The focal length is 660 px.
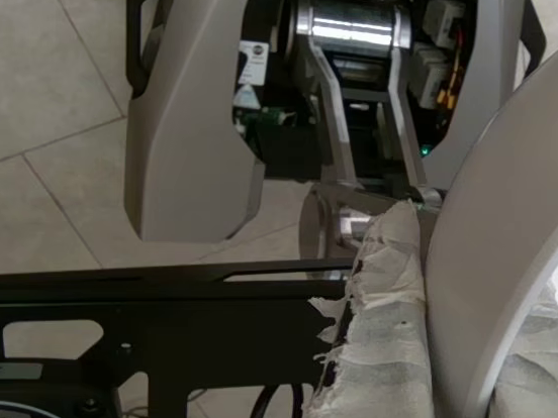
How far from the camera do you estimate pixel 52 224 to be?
127.6 centimetres

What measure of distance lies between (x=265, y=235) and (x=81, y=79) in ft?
1.439

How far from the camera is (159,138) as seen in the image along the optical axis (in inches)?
36.51

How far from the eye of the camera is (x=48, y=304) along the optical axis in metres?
0.264

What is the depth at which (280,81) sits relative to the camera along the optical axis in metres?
1.004

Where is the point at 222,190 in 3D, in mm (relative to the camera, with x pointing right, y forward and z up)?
(-77, 994, 25)

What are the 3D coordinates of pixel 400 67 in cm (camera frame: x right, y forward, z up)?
(17.4, 93.6, 20.0)

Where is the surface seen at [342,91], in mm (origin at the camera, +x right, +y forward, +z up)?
(89, 910, 159)

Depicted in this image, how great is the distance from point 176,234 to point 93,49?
1.083 feet

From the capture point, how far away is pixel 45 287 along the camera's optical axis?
267mm

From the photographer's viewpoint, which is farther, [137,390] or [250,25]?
[250,25]

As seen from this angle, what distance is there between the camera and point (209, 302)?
276mm

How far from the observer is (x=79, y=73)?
1131 millimetres

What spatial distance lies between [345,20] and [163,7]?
0.237 meters

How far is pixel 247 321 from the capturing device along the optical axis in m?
0.280

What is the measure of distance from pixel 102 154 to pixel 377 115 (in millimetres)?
526

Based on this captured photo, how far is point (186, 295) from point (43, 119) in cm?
97.0

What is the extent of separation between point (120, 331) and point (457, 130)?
0.803 meters

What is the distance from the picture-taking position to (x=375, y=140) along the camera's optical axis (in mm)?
913
